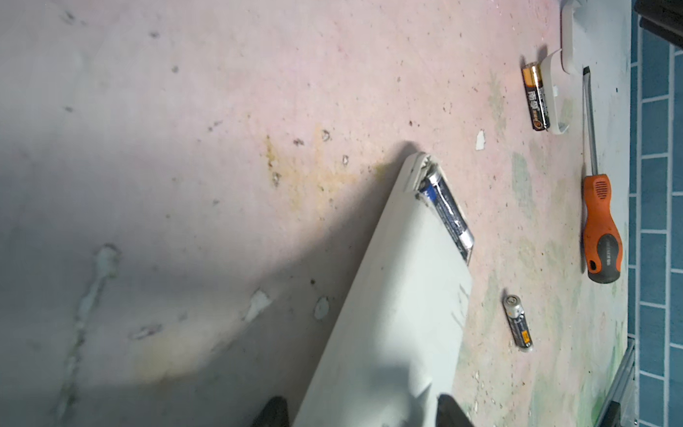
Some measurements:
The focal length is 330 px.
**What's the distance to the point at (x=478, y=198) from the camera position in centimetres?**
18.0

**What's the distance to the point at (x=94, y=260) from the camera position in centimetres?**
7.1

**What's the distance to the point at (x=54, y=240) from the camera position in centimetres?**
6.7

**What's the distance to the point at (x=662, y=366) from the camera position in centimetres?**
56.5

